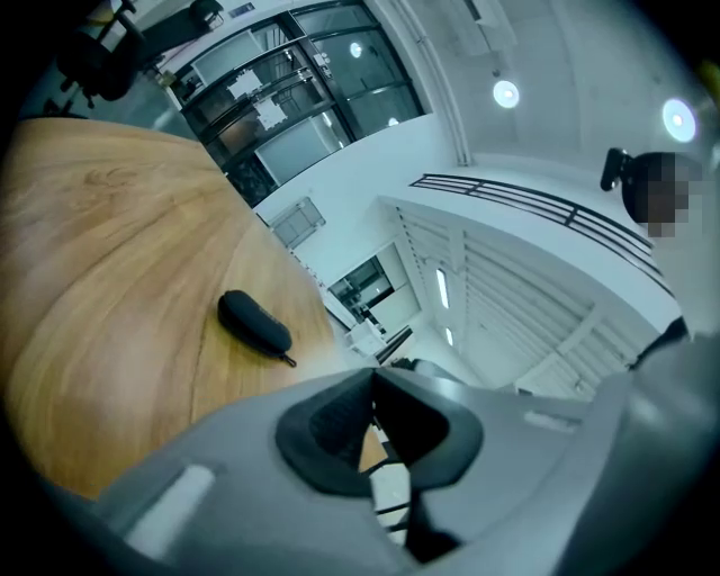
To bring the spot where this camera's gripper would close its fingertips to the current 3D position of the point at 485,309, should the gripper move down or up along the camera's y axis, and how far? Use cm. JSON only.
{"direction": "down", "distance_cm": 36.5}

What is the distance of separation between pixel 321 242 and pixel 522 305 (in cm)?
337.4

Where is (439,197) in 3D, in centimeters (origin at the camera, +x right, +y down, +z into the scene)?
(98.7, -121.9, 209.1)

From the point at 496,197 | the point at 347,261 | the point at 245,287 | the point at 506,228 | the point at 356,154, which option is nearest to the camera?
the point at 245,287

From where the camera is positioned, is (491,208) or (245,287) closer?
(245,287)

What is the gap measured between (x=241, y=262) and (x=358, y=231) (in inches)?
122.01

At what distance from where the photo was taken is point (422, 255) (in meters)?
3.632

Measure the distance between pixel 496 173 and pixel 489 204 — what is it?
1.585m

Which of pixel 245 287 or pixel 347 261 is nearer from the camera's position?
pixel 245 287

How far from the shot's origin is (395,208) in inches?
130.87

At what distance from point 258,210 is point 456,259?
3313 mm

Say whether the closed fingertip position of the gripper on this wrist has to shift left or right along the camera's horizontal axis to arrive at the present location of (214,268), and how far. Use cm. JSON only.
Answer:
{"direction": "left", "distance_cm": 33.1}

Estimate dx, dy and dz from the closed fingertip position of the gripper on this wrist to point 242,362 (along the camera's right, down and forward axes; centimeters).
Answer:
(-21.8, 7.6, 12.3)

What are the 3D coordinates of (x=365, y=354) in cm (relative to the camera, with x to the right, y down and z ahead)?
(-6.2, 172.0, 402.9)

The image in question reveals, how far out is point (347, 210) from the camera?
3.029 meters

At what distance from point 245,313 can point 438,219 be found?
2.364 m

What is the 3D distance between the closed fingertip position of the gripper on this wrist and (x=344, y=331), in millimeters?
4337

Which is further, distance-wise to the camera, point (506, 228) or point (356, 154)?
point (356, 154)

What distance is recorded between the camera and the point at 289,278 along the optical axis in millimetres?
674

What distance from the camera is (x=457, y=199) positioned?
6.147 ft

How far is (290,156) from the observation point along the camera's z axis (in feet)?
8.024

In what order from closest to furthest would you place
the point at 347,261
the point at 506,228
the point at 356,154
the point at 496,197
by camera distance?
the point at 506,228, the point at 496,197, the point at 356,154, the point at 347,261

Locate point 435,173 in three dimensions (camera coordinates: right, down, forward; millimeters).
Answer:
(1491, -2450, 3179)

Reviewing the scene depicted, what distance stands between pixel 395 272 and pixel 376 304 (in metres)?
1.038

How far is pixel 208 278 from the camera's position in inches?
10.12

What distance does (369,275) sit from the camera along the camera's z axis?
4471 millimetres

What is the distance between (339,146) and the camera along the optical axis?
2.647 meters
